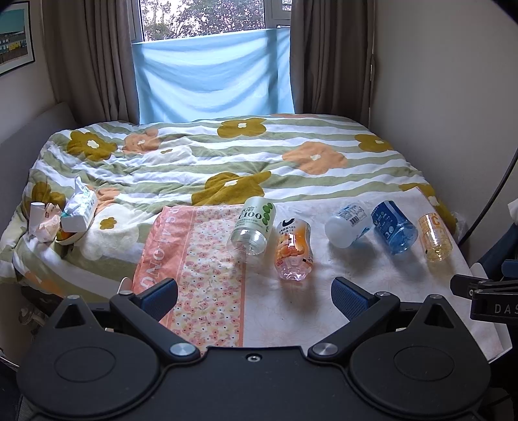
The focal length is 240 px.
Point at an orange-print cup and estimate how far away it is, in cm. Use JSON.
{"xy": [293, 247], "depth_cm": 34.5}
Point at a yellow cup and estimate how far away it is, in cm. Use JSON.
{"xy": [435, 236], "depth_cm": 35.3}
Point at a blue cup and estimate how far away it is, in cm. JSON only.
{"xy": [394, 226], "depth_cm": 37.2}
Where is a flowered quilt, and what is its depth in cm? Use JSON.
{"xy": [226, 155], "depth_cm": 105.4}
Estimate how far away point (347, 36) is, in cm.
111.9
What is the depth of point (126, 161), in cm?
108.9
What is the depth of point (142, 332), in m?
0.066
